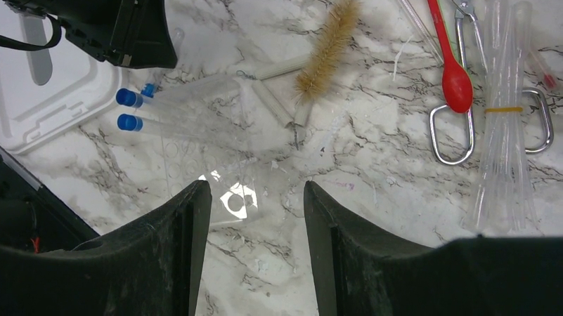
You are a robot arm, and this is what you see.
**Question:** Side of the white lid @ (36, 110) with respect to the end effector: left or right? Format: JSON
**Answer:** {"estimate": "left"}

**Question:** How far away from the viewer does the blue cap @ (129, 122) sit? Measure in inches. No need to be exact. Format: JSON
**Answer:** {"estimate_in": 9}

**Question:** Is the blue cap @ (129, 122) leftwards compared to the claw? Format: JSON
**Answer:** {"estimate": true}

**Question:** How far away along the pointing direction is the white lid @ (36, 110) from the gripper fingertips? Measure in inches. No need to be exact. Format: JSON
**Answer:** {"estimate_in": 8}

